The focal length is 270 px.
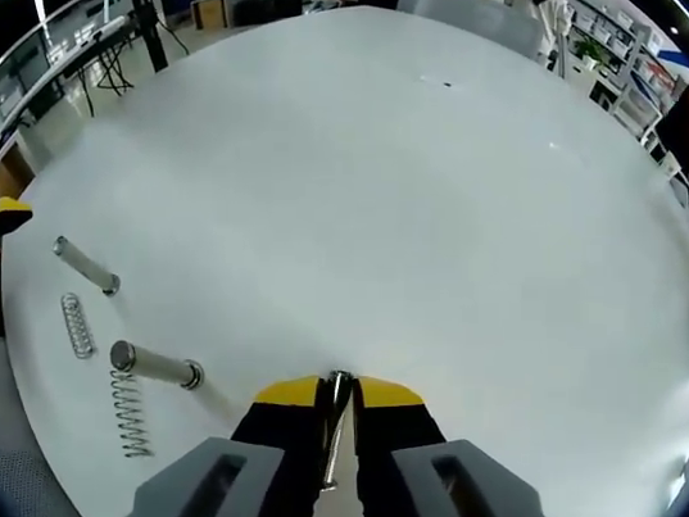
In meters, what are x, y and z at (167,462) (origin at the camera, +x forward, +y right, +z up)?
(0.090, -0.092, -0.110)

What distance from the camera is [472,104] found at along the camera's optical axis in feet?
0.883

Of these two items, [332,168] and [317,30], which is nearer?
[332,168]

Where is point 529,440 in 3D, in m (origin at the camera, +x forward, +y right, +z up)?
(0.101, 0.108, -0.103)

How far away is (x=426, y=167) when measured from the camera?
0.198 meters

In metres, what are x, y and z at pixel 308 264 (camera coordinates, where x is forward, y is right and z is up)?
(0.152, -0.020, -0.004)

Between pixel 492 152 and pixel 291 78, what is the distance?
24.4 cm

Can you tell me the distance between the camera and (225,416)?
109mm

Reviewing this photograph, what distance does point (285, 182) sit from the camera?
18.4 cm

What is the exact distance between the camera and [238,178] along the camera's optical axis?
18.5 cm

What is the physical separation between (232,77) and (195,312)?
1.069 feet

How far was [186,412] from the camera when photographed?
0.350 ft

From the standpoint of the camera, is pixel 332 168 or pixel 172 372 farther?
pixel 332 168

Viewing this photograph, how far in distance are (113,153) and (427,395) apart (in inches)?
14.90

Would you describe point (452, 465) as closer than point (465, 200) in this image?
Yes

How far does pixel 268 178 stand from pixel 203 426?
165 millimetres

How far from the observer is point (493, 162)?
0.690 ft

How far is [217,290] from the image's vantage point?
0.142m

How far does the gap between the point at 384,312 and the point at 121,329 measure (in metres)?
0.163

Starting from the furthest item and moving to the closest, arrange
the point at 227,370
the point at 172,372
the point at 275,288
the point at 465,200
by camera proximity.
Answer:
1. the point at 465,200
2. the point at 275,288
3. the point at 227,370
4. the point at 172,372

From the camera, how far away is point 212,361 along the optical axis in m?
0.122

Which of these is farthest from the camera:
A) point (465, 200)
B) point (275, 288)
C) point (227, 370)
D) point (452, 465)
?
point (465, 200)

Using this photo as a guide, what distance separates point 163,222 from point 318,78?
0.245m
